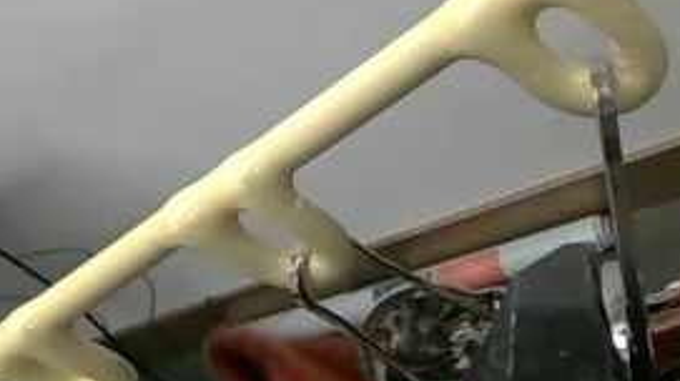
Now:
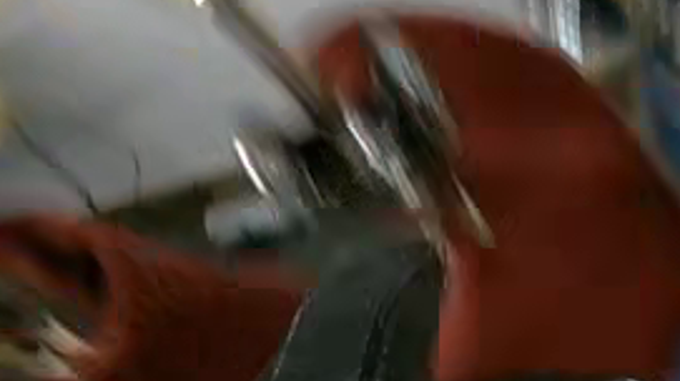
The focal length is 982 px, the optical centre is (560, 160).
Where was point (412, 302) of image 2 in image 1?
on the gripper
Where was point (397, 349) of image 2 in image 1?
on the gripper
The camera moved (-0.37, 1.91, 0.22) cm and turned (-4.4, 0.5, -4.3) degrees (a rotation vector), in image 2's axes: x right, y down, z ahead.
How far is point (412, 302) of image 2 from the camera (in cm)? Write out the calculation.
In image 1: it moves with the camera, so can't triangulate
Depth ≈ 8.6 cm
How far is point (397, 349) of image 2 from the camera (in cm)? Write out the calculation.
In image 1: it moves with the camera, so can't triangulate
Depth ≈ 7.8 cm
